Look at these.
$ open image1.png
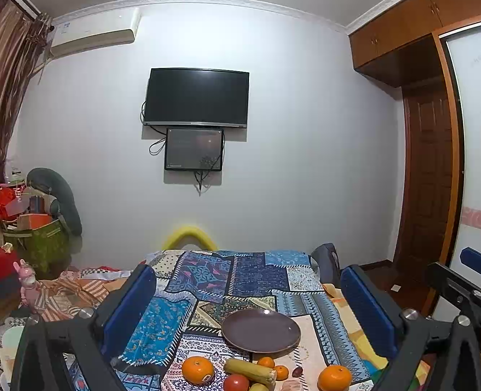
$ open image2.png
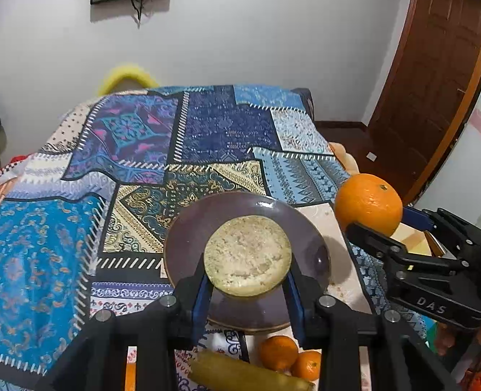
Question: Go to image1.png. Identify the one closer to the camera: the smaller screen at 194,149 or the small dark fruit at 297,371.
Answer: the small dark fruit

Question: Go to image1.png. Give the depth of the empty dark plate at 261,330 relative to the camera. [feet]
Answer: ~1.6 feet

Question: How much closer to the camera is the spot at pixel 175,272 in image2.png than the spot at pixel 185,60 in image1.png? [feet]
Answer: 4.0 feet

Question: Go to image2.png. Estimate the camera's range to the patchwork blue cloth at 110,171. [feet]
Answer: ~1.0 feet

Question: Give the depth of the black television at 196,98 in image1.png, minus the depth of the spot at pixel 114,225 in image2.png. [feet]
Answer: 3.8 feet

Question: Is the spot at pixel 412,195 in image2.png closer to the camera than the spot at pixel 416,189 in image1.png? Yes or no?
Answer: yes

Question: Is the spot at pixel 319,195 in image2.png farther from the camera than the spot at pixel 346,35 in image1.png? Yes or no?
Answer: no

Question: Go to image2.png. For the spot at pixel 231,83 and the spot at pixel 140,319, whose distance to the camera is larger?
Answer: the spot at pixel 231,83

